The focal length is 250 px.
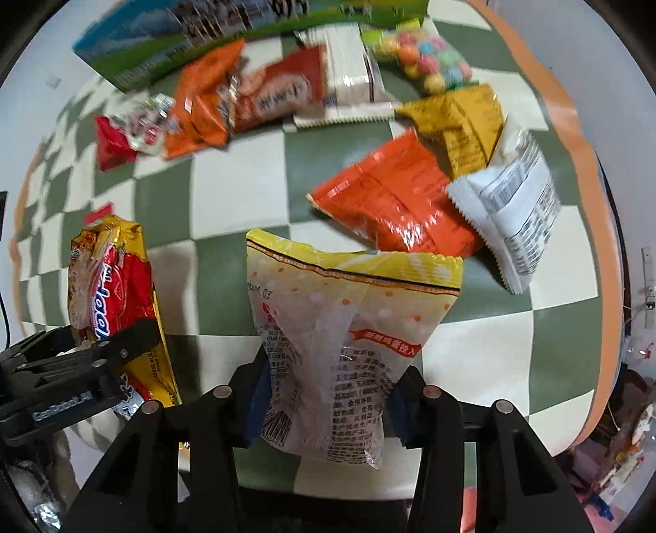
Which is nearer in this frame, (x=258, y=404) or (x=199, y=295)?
(x=258, y=404)

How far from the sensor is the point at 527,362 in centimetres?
11.1

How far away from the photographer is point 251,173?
14.5cm

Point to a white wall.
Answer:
(634, 135)

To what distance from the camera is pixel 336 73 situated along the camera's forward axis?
12.4 cm

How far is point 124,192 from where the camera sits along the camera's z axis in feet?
0.543

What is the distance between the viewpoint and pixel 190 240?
151 millimetres

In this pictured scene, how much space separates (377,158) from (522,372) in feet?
0.504

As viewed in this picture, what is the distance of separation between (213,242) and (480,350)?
0.563ft

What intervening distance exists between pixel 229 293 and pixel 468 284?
0.450 ft

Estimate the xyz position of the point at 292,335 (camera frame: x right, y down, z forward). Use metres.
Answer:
(-0.011, 0.018, 0.078)

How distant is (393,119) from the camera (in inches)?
5.33

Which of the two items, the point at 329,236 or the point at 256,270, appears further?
the point at 329,236

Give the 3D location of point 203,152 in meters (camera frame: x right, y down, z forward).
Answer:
(-0.090, -0.092, 0.153)

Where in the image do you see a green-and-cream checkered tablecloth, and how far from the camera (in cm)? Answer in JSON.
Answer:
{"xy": [230, 192], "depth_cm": 14.7}

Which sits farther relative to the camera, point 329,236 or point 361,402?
point 329,236

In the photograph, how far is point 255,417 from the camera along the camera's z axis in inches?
2.80

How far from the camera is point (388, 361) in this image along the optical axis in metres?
0.074

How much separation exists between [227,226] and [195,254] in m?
0.030
